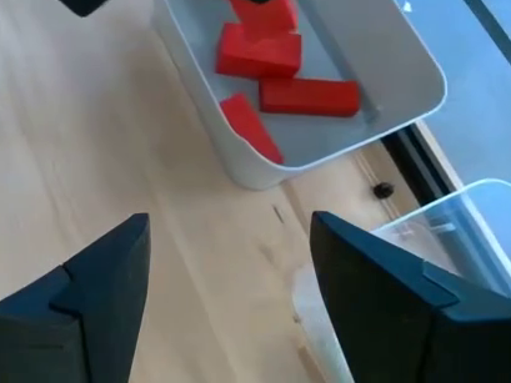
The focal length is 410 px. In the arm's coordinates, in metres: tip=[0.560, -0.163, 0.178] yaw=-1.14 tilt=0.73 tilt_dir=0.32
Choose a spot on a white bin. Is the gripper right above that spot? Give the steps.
White bin: pixel (361, 44)
Where the gripper would land: (185, 279)
Offset right in the picture ≈ 0.127 m
Offset up in the picture ≈ 0.169 m
Picture right, in the arm's axes = (cos(yaw), sin(yaw)) = (cos(-1.14), sin(-1.14)) = (0.418, -0.909)
Picture up, in the arm's axes = (-sin(yaw), cos(yaw)) = (0.909, 0.418)
Move = offset right · picture right + offset up · picture up = 0.127 · (0.418, -0.909) + 0.169 · (0.909, 0.418) = (0.207, -0.045) m
Goal = tip + move = (0.560, -0.163) + (0.207, -0.045) = (0.767, -0.208) m
Distance to move = √(0.207² + (-0.045)²) = 0.212 m
Lined up (within 0.02 m)? 0.212 ≥ 0.02, so no
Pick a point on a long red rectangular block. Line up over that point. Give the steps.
Long red rectangular block: pixel (267, 58)
Where the gripper would land: (185, 279)
Offset right in the picture ≈ 0.055 m
Offset up in the picture ≈ 0.156 m
Picture right, in the arm's axes = (cos(yaw), sin(yaw)) = (cos(-1.14), sin(-1.14)) = (0.418, -0.909)
Picture up, in the arm's axes = (-sin(yaw), cos(yaw)) = (0.909, 0.418)
Move = offset right · picture right + offset up · picture up = 0.055 · (0.418, -0.909) + 0.156 · (0.909, 0.418) = (0.165, 0.015) m
Goal = tip + move = (0.560, -0.163) + (0.165, 0.015) = (0.725, -0.148) m
Distance to move = √(0.165² + 0.015²) = 0.166 m
Lined up before moving (within 0.02 m)? 0.166 ≥ 0.02, so no
